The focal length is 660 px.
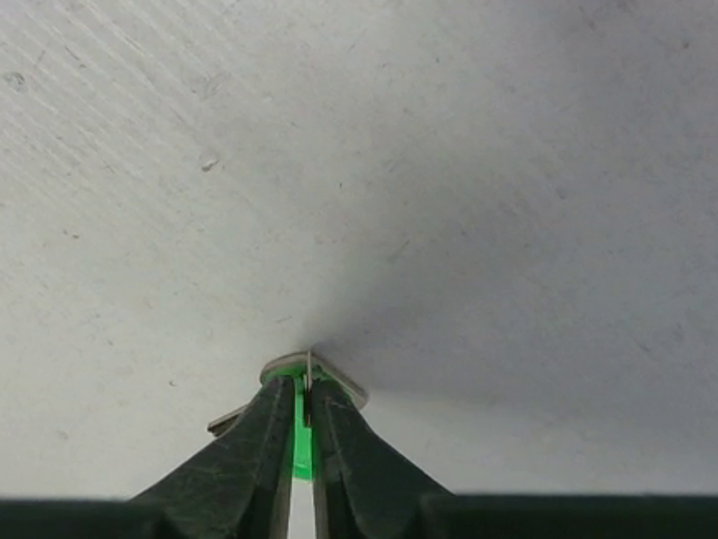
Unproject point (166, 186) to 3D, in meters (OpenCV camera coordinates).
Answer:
(-0.037, -0.016, 0.126)

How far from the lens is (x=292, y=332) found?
148 millimetres

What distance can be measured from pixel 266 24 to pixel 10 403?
0.16m

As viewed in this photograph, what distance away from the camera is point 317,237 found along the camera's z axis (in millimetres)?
127

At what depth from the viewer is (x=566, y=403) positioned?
5.72 inches

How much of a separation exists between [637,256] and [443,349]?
44 millimetres

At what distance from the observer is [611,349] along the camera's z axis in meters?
0.13

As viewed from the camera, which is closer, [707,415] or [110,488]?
[707,415]

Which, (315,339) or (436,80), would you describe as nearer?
(436,80)

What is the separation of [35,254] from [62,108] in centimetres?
4.5

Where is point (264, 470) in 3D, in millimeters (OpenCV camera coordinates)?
(-13, 27, 87)

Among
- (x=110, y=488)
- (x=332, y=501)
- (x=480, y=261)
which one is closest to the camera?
(x=332, y=501)

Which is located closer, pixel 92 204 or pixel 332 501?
pixel 332 501

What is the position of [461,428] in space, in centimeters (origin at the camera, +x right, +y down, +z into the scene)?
(2.5, 3.9, 15.9)

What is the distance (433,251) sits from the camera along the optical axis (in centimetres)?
12.4

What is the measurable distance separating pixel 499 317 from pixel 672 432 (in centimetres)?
5.0

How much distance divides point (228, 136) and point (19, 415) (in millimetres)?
142

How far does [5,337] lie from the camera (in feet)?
0.57

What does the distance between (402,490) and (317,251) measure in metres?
0.06

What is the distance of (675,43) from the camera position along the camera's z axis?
9.2 cm

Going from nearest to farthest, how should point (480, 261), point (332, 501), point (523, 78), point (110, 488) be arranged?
point (332, 501)
point (523, 78)
point (480, 261)
point (110, 488)

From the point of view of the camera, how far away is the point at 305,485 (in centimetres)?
19.4

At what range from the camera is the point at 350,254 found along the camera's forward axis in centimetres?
12.9
